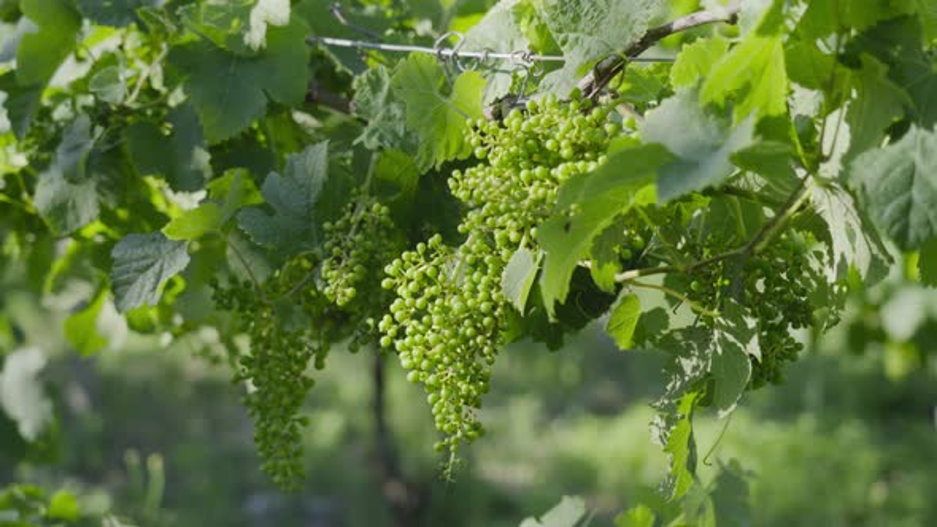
The camera sees the grape leaf at (593, 213) at a depth of 101.9 cm.
